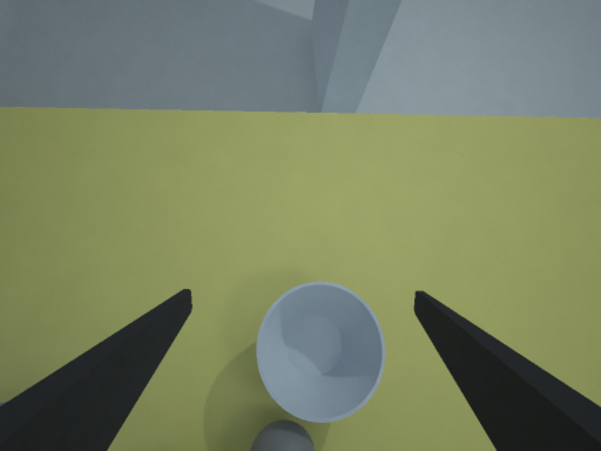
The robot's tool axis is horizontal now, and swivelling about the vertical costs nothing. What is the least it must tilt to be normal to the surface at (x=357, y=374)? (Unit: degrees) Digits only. 28
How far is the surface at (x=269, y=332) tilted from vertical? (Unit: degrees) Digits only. 25
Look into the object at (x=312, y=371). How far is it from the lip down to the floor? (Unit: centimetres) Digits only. 5.7
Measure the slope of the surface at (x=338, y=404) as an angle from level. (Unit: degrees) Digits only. 66
